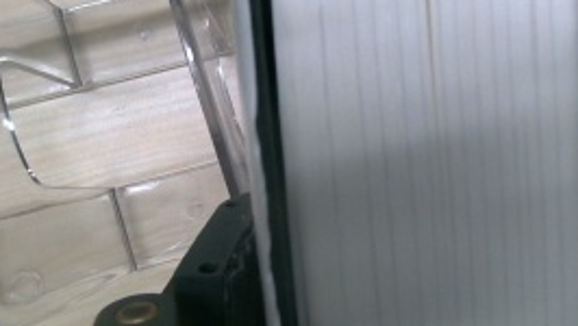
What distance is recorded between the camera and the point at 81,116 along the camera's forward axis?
0.261 m

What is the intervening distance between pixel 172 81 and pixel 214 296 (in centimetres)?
20.1

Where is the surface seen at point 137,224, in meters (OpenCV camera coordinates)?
(-0.080, 0.034, 0.260)

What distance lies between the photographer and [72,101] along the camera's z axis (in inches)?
10.26

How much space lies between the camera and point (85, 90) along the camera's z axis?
0.261 meters

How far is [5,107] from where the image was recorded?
260mm

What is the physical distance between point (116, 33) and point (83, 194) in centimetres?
8.6

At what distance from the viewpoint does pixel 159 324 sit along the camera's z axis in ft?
0.227

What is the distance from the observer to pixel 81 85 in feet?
0.855

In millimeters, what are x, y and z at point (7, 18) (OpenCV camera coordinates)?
(-143, -73, 261)

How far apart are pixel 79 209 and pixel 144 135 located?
52 millimetres

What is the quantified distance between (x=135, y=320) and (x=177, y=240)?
7.64 inches

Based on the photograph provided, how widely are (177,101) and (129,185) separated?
0.052 m

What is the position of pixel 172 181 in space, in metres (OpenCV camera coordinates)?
(-0.062, 0.010, 0.260)

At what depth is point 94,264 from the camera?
0.852 ft

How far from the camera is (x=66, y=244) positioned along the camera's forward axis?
26.0 cm

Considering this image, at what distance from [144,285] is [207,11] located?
15.1 cm

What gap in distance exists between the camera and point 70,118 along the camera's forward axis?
10.25 inches
